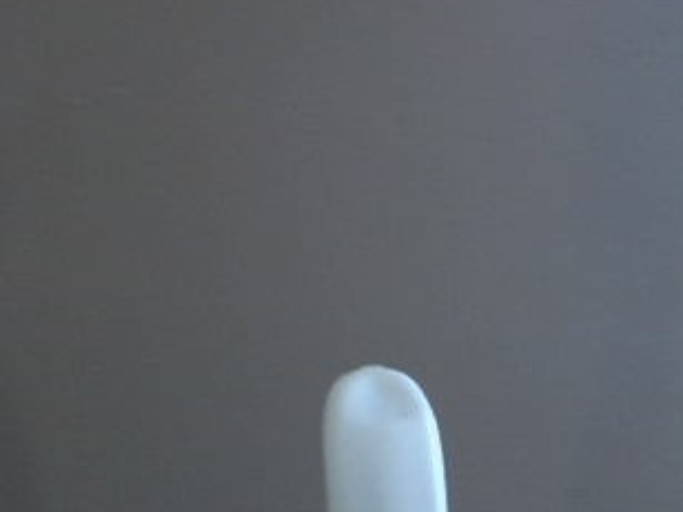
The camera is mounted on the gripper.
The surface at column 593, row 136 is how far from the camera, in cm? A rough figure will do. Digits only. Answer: 29
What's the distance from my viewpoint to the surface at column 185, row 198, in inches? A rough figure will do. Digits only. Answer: 10
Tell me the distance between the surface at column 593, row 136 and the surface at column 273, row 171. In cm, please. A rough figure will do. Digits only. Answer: 9
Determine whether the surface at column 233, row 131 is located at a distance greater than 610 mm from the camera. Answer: no
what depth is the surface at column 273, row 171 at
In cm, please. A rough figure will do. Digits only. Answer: 27
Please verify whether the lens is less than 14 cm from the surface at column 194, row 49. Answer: no
